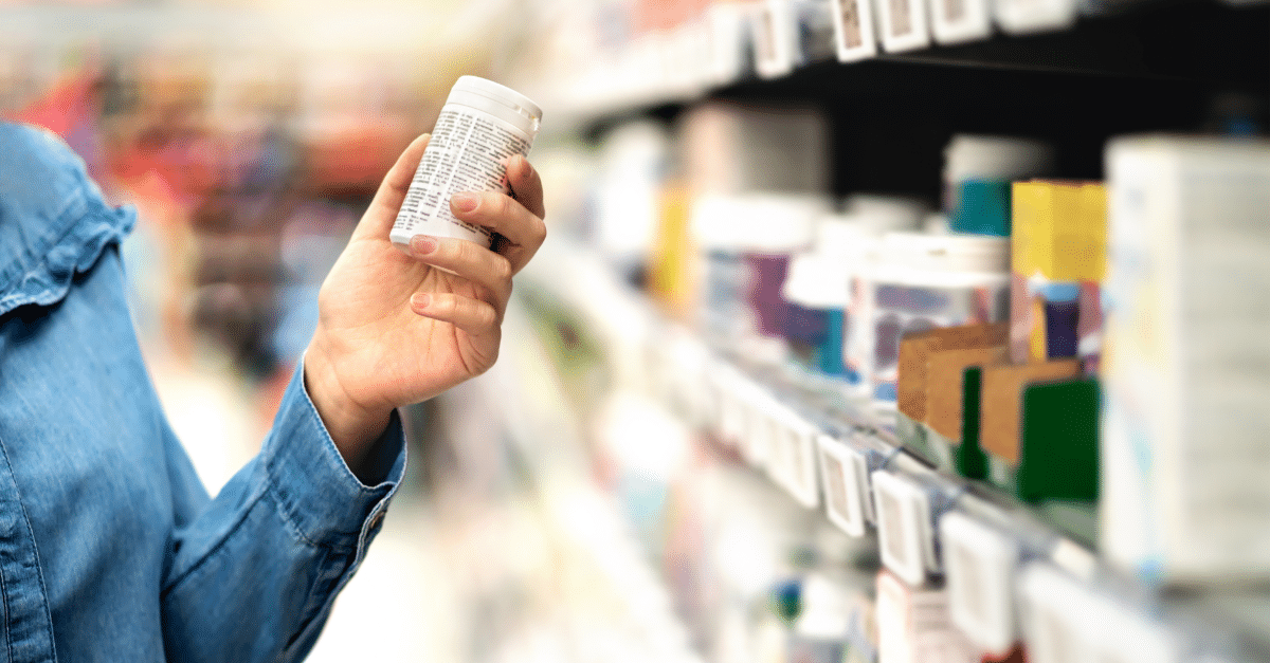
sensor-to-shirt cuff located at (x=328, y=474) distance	80.7 centimeters.
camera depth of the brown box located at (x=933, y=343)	66.6 centimeters.
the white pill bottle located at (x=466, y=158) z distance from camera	71.8 centimeters.
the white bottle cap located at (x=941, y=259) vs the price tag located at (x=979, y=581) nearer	The price tag.
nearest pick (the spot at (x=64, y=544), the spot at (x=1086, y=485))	The spot at (x=1086, y=485).
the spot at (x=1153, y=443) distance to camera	49.6 centimeters.
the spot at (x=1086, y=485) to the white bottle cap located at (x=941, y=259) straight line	14.4 centimeters.
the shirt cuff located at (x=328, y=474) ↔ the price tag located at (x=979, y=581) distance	38.4 centimeters.
